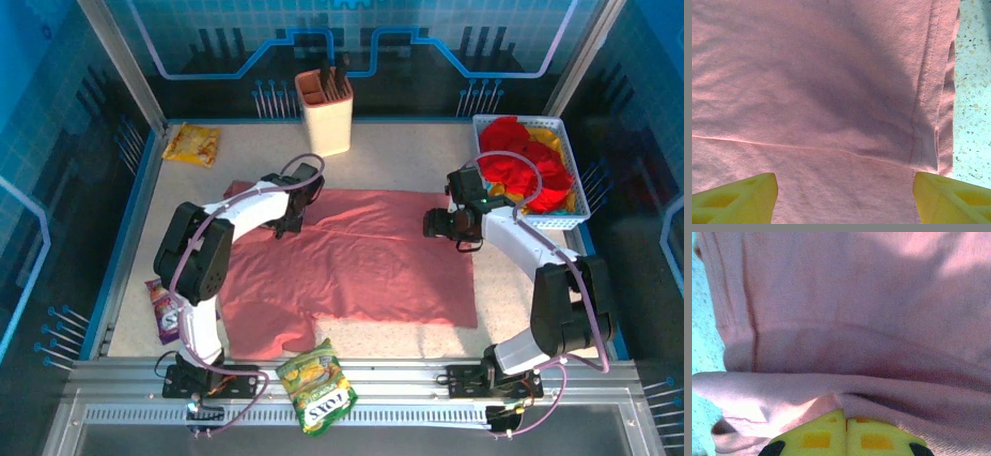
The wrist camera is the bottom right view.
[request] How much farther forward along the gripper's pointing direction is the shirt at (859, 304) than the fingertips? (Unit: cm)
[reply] about 5.1 cm
